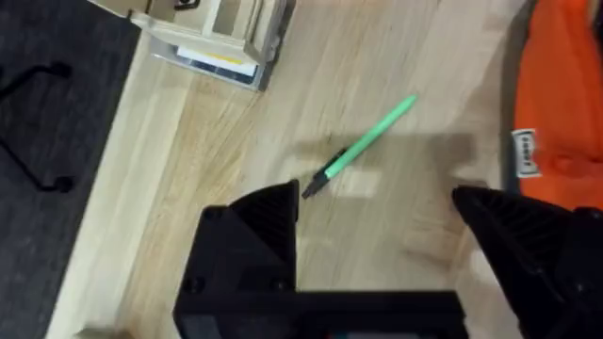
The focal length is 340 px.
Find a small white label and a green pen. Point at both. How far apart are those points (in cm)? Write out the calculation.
Small white label: at (524, 136), depth ≈ 27.1 cm
Green pen: at (349, 153), depth ≈ 33.8 cm
Offset in the image plane ≈ 12.9 cm
Depth offset = 33.8 − 27.1 = 6.7 cm
Straight-line distance = √(offset in the image plane² + depth offset²) = √(12.9² + 6.7²) = 14.5 cm
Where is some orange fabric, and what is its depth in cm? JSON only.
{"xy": [560, 85], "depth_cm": 23.4}
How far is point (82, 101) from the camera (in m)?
1.512
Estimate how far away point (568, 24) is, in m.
0.222
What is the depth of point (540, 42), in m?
0.255
